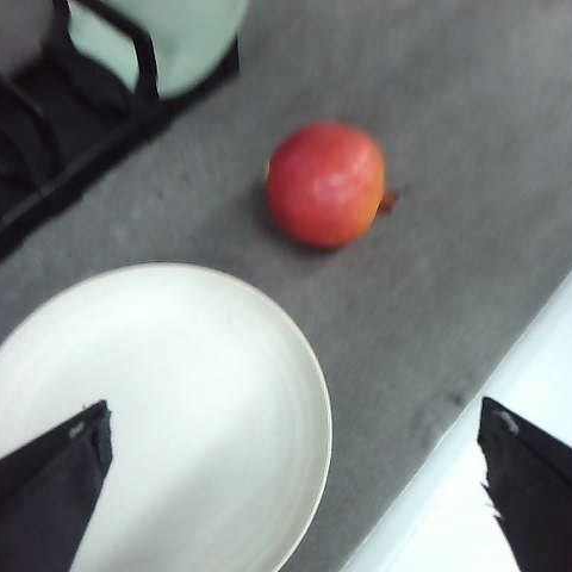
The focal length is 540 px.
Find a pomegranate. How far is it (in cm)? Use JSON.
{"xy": [324, 179], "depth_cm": 33.8}
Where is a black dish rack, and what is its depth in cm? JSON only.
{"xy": [17, 149], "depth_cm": 37.9}
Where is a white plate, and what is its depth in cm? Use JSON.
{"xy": [207, 375], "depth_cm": 34.2}
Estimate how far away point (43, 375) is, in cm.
33.1
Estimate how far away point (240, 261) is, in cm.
38.4
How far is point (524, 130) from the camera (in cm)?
45.2
